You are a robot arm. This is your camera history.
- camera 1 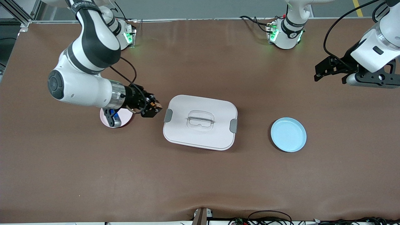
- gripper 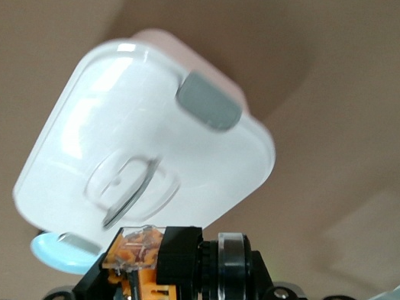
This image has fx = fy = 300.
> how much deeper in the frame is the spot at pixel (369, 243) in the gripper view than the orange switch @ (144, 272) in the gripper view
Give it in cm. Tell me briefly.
The gap is 53 centimeters.
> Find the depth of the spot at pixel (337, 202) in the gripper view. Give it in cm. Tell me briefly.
Depth: 58 centimeters.
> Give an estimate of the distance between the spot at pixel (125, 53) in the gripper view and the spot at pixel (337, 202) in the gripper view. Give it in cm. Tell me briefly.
approx 50 centimeters
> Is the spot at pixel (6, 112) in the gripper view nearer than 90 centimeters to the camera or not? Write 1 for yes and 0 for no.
1
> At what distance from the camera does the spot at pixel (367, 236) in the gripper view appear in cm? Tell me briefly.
Looks like 64 centimeters.
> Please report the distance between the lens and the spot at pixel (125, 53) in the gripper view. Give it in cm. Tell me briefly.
About 27 centimeters.
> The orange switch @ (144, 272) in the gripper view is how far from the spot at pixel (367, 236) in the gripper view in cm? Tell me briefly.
About 66 centimeters, straight-line.
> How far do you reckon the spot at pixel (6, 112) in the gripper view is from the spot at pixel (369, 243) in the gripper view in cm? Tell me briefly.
I'd say 77 centimeters.
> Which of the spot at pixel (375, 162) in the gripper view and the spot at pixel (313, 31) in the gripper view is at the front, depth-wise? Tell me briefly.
The spot at pixel (313, 31) in the gripper view.
